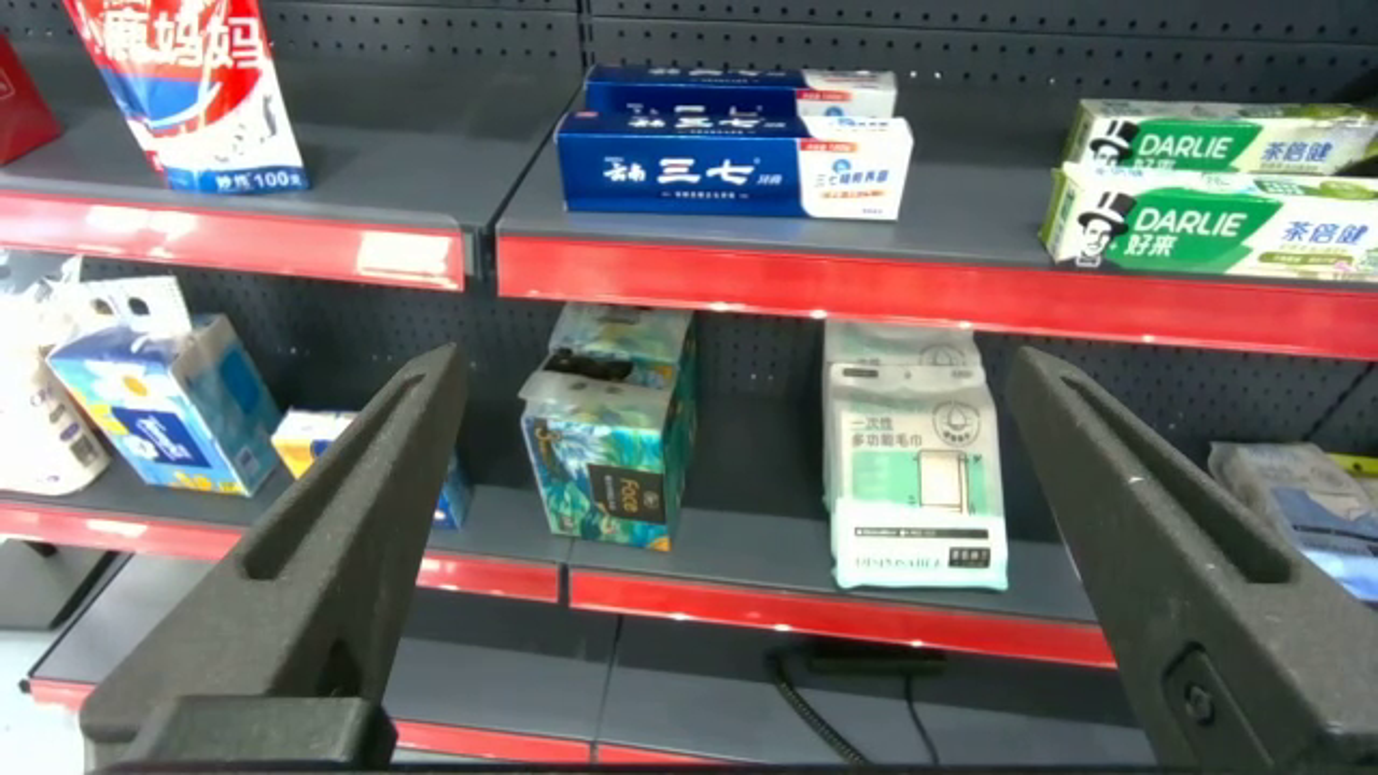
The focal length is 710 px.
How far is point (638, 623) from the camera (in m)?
1.064
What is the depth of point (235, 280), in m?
0.902
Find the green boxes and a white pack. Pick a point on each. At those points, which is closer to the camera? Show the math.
Green boxes: pixel (1217, 184), depth ≈ 41.7 cm
White pack: pixel (916, 451), depth ≈ 73.3 cm
Comparison: 41.7 < 73.3
Closer to the camera: green boxes
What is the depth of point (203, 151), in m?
0.475
